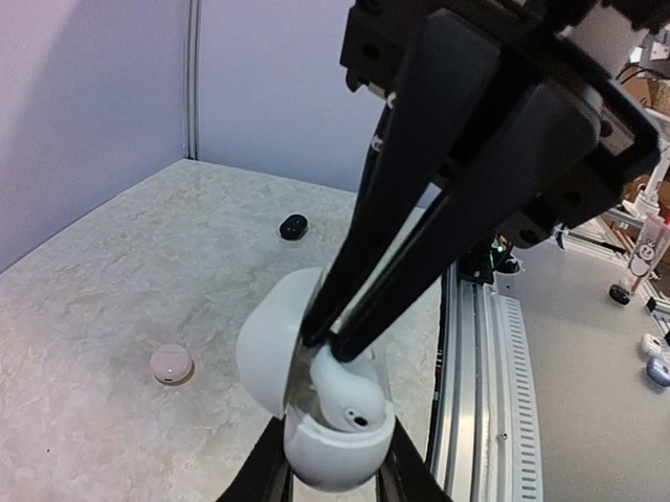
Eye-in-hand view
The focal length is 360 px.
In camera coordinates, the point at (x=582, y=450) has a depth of 31.3 cm.
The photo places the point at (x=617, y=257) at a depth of 75.3 cm.
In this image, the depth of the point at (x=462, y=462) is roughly 31.0 cm.
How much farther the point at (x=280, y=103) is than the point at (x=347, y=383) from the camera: 77.0 cm.
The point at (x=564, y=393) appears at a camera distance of 38.9 cm.
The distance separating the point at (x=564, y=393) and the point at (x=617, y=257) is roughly 60.6 cm.
